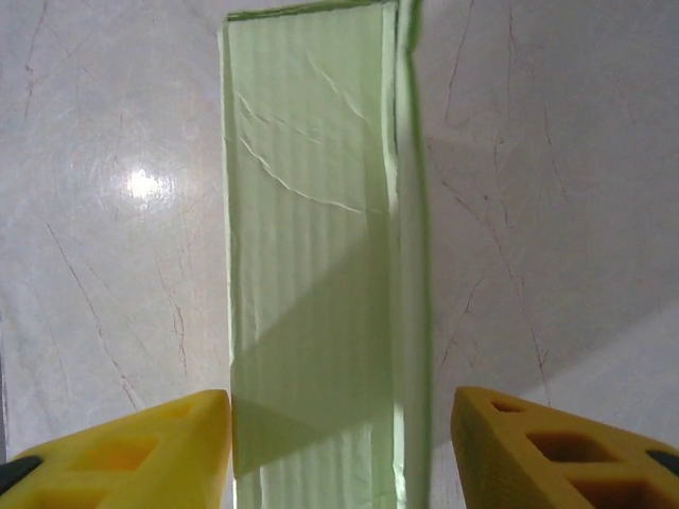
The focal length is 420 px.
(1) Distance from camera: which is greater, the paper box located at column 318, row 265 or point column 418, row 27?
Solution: Point column 418, row 27.
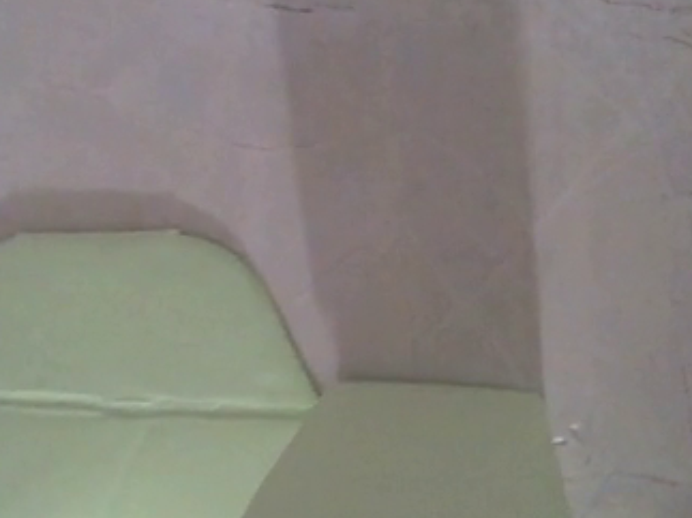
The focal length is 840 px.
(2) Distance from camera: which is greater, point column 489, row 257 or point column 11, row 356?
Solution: Point column 11, row 356.
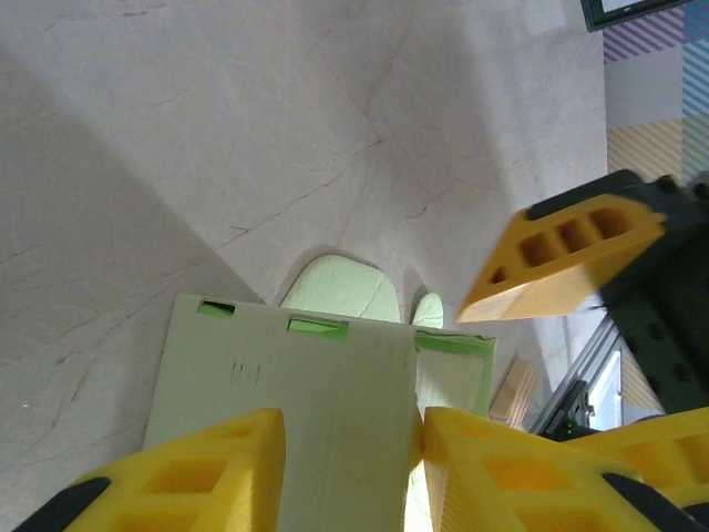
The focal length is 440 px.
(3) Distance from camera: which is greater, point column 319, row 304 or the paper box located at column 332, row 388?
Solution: Point column 319, row 304.
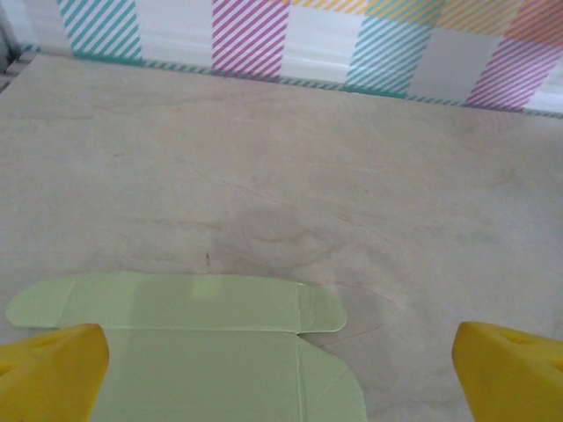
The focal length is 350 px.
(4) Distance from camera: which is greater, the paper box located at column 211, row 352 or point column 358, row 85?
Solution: Point column 358, row 85.
